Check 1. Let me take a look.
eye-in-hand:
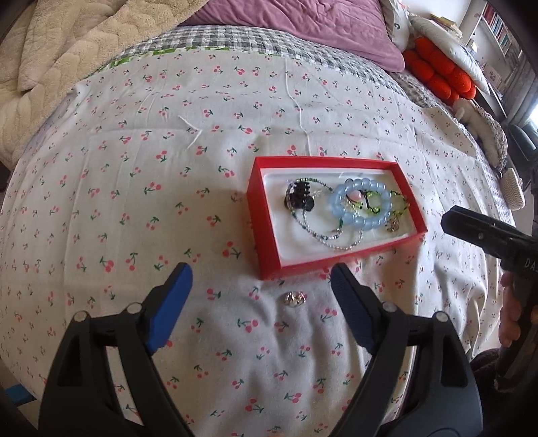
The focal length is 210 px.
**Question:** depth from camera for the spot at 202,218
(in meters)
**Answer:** around 0.181 metres

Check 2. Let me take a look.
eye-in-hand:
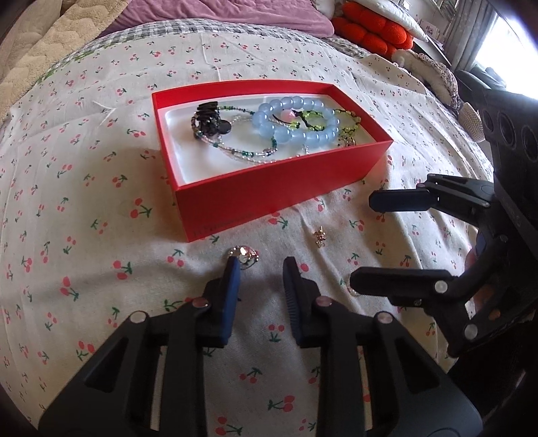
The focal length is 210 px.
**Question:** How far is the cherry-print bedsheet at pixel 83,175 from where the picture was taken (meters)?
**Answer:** around 0.121 metres

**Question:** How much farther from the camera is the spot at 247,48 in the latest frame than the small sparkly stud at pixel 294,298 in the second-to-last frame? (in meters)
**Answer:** 0.118 metres

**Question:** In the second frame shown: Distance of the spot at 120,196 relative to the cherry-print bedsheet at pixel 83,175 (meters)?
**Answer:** around 0.050 metres

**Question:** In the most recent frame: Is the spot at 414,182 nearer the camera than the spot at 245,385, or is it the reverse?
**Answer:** the spot at 245,385

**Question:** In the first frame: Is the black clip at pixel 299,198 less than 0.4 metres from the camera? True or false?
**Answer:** true

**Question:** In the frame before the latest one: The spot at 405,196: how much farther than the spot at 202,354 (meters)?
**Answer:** around 0.060 metres

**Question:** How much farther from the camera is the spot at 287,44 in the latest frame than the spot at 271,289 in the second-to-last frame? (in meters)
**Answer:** 0.153 metres

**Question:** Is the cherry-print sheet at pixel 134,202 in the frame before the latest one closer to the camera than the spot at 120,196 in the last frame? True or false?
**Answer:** false

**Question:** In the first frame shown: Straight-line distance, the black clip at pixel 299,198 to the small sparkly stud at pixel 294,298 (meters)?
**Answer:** around 0.090 metres

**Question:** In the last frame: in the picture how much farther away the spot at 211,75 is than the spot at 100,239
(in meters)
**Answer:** around 0.121 metres

